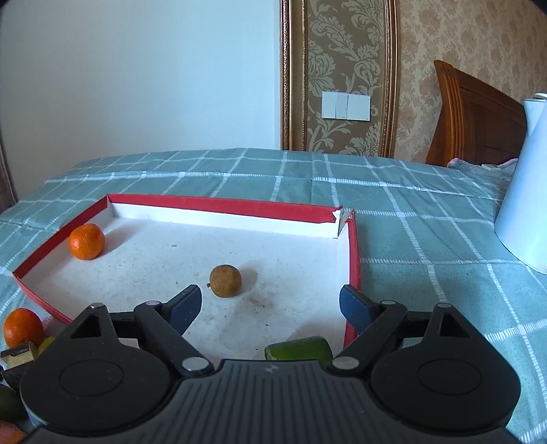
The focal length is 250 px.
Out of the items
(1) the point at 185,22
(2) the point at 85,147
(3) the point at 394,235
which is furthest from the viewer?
(2) the point at 85,147

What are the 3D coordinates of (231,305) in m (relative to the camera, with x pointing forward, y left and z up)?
(0.193, 0.031, -0.062)

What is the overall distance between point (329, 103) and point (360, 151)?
0.203m

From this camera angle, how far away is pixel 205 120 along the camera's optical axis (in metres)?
0.779

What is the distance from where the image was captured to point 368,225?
0.969 feet

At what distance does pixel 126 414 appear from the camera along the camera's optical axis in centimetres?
3.4

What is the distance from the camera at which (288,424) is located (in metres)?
0.038

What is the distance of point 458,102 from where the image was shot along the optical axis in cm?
69.8

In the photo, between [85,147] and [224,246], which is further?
[85,147]

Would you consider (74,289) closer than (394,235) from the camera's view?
Yes

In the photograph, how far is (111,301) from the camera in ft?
0.613

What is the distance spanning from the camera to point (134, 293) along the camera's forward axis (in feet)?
0.650

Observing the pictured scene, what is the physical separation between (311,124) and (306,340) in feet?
2.414

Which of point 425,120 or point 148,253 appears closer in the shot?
point 148,253

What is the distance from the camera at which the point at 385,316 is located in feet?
0.257

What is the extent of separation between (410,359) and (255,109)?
852mm

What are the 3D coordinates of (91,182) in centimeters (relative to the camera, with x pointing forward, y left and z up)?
(45.4, 39.6, 10.0)

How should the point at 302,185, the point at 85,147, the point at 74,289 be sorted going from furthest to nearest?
the point at 85,147 > the point at 302,185 > the point at 74,289

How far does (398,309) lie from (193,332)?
14.4 centimetres

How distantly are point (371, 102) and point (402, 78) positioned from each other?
0.204m

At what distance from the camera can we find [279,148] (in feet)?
2.562

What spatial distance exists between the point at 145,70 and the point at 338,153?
714 millimetres

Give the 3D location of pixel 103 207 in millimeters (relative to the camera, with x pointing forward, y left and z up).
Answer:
(298, 232, 28)
